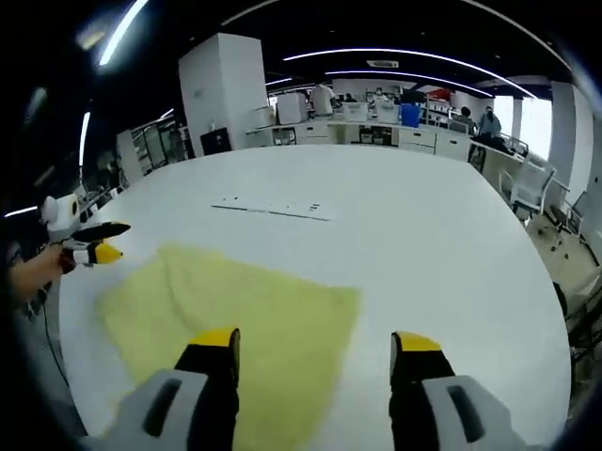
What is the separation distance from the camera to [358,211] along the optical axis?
339mm

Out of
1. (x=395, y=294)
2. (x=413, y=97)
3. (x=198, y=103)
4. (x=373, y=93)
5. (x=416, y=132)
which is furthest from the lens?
(x=373, y=93)

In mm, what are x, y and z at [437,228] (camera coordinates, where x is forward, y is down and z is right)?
(281, -18, 211)

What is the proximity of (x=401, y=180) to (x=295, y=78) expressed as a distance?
19.950 feet

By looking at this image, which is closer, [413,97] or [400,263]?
[400,263]

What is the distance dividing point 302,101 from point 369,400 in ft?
8.532

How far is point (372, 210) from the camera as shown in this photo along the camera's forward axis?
13.31 inches

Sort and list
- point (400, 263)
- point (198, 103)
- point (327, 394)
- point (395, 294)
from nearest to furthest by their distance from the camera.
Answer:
1. point (327, 394)
2. point (395, 294)
3. point (400, 263)
4. point (198, 103)

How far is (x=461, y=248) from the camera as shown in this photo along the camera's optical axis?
0.238 metres

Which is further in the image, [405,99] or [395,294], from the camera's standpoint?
[405,99]

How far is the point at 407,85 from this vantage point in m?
3.788

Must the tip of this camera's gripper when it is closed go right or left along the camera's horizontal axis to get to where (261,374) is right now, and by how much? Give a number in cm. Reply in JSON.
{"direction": "left", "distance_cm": 5.3}

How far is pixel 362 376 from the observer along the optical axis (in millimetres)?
135

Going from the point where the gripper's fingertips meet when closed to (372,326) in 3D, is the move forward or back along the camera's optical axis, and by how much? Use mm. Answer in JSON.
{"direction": "forward", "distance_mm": 46}

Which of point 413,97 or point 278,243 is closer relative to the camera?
point 278,243

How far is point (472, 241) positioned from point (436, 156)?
57.5 cm

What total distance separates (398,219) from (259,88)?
11.091ft

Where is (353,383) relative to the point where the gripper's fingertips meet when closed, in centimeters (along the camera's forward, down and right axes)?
(0.3, 6.5, 2.4)

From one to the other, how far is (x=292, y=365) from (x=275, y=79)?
6.575 meters

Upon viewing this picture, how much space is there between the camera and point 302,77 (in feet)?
14.147

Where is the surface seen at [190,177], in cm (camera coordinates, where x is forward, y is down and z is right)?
(71.3, -27.1, -52.1)

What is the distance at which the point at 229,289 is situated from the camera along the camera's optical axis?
0.223 meters

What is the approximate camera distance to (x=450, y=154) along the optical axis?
153.0 centimetres

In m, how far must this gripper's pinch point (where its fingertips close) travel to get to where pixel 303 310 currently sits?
0.070

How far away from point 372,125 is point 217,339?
213.6 centimetres

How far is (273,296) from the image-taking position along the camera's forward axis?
212mm

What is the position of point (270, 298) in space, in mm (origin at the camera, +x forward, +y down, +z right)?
(211, 65, -45)
